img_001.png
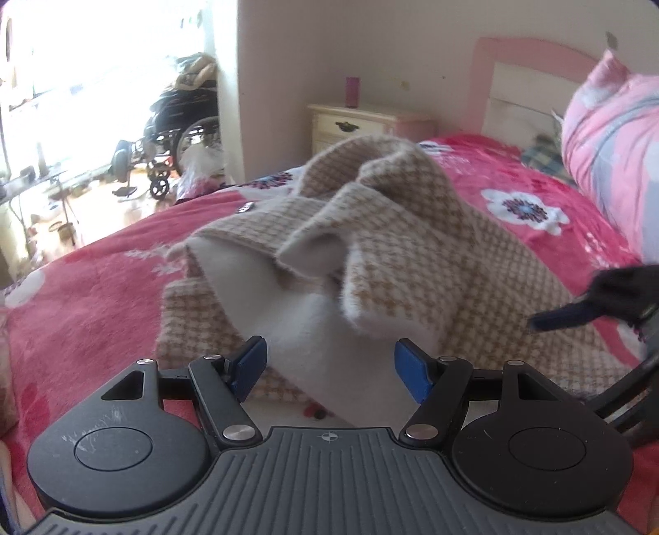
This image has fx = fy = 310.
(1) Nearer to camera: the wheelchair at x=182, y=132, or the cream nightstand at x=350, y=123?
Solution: the cream nightstand
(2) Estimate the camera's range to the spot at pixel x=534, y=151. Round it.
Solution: approx. 0.9m
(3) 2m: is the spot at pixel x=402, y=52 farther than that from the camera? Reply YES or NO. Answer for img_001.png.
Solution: NO
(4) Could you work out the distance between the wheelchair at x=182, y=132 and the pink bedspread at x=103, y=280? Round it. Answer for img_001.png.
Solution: approx. 1.6m
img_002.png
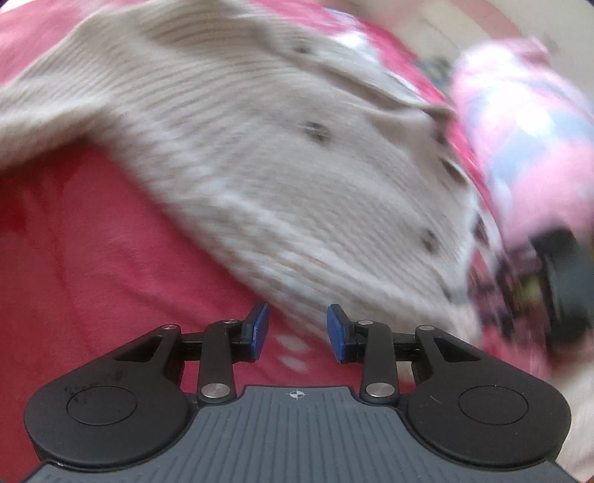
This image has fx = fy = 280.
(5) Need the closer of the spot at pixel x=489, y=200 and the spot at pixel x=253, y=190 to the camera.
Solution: the spot at pixel x=253, y=190
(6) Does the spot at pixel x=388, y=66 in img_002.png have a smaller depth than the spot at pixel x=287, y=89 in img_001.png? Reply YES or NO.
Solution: YES
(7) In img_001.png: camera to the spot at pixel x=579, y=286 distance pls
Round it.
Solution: approx. 0.4m
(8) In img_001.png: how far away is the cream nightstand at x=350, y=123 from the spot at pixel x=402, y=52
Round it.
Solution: approx. 0.6m
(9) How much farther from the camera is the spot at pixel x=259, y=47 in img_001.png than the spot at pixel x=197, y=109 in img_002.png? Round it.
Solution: 1.0m
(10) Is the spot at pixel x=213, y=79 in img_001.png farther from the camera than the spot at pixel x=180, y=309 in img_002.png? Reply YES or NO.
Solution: YES
